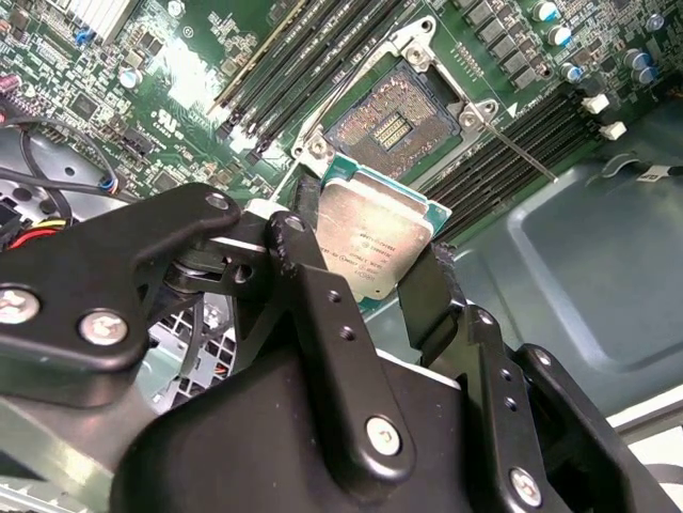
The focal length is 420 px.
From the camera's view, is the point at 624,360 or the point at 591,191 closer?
the point at 624,360

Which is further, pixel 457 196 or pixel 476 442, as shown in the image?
pixel 457 196

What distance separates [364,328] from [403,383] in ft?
0.04

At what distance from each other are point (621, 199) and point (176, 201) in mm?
218

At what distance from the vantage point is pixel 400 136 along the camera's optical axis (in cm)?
23.9

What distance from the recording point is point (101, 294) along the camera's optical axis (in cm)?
6.7

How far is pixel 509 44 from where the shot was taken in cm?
20.9

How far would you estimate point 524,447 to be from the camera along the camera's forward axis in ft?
0.24

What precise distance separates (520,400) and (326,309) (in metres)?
0.04

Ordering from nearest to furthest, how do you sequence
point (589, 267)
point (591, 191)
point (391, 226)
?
point (391, 226)
point (589, 267)
point (591, 191)

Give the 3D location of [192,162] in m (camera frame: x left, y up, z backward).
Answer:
(0.088, 0.055, -0.252)

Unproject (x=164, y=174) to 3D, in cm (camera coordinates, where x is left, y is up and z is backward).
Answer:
(10.7, 4.9, -25.7)

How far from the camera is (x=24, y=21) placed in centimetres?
20.8

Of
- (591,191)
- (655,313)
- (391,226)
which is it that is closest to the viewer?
(391,226)

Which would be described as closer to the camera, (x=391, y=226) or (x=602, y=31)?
(x=391, y=226)

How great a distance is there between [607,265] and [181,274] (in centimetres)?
19.1

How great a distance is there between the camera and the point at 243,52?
0.713ft

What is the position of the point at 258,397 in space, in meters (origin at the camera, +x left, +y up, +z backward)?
(0.013, -0.023, -0.067)

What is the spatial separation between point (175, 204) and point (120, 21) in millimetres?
164

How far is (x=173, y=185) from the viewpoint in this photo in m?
0.26

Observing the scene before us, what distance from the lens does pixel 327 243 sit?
152 mm

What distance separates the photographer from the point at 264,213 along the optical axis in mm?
125

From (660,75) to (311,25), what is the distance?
18.4cm
